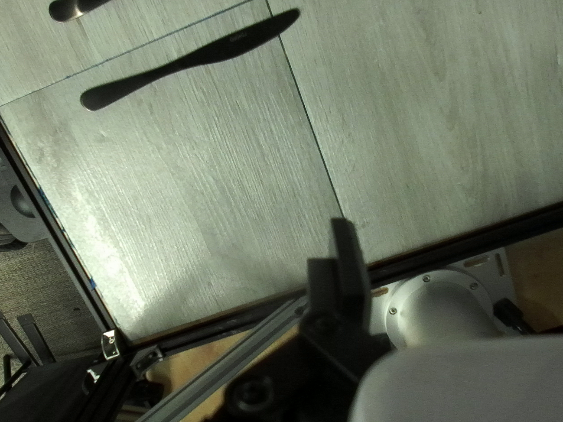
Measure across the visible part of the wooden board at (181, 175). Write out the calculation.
Physical span ≈ 30.2 cm
Edge pixels: (130, 53), (237, 305)
Span in the image = √((237 - 130)² + (305 - 53)²) = 274 px
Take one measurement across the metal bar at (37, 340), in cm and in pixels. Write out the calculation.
Physical span ≈ 19.9 cm
Edge pixels: (23, 315), (49, 362)
Span in the image = √((49 - 23)² + (362 - 315)²) = 54 px
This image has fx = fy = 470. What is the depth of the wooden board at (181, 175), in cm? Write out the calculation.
Depth = focal length × physical span / span in the image = 470 × 30.2 / 274 = 51.8 cm
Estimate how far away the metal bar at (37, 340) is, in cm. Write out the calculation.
Depth = focal length × physical span / span in the image = 470 × 19.9 / 54 = 173.2 cm
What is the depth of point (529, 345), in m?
0.082
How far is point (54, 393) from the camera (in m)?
1.375
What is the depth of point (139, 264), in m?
0.551
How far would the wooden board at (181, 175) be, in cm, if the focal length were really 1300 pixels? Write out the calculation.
Depth = focal length × physical span / span in the image = 1300 × 30.2 / 274 = 143.3 cm
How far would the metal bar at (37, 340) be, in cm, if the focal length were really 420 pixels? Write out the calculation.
Depth = focal length × physical span / span in the image = 420 × 19.9 / 54 = 154.8 cm
